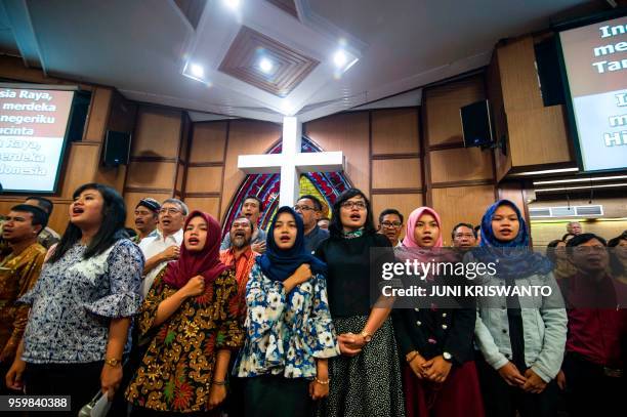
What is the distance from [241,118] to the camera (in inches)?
198

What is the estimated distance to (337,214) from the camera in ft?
5.18

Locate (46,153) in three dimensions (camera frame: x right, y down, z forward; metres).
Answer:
(-3.57, -0.74, 4.05)

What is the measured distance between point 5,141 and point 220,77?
9.81ft

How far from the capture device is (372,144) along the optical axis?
4.50 metres

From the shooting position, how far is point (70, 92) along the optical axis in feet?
13.8

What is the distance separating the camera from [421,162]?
4.29 meters

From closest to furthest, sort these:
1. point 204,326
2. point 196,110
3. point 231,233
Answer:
point 204,326 → point 231,233 → point 196,110

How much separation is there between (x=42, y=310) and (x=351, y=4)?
3.18 m

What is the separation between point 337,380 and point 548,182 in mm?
3575

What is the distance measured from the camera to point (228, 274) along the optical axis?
1365 mm

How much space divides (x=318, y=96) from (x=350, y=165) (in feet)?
3.53

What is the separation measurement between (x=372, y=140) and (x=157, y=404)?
4.08 metres

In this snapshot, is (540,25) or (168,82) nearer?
(540,25)

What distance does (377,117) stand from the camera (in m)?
4.59

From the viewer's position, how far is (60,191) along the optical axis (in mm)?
4039

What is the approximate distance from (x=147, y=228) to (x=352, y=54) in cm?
276

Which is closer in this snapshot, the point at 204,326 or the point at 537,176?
the point at 204,326

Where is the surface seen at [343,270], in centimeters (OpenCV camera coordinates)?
(14, 29, 141)

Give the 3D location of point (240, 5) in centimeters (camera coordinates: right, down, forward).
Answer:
(-68, -189, 283)

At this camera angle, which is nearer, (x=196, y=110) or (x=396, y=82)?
(x=396, y=82)

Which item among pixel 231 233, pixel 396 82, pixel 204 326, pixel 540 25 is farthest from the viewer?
pixel 396 82

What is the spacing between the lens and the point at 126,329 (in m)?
1.20
